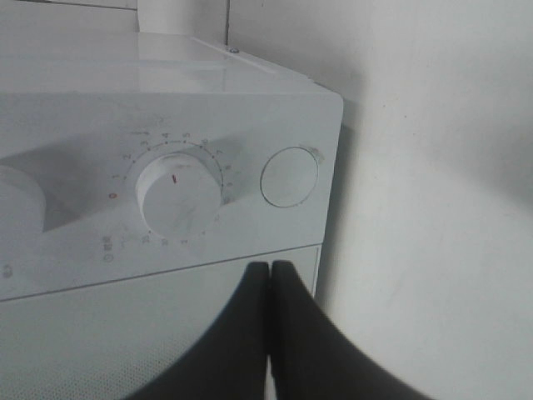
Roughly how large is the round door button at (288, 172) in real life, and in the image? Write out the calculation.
True size: about 3.4 cm
Edges: (288, 147), (288, 207)
Apparent size = 207 - 147 = 60 px
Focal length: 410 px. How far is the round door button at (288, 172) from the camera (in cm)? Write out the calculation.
Distance from the camera = focal length * true size / apparent size = 410 * 3.4 / 60 = 23.2 cm
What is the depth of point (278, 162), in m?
0.219
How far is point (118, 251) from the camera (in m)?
0.202
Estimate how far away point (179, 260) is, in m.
0.218
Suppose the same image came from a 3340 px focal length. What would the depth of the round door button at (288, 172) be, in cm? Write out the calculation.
Distance from the camera = focal length * true size / apparent size = 3340 * 3.4 / 60 = 189.3 cm
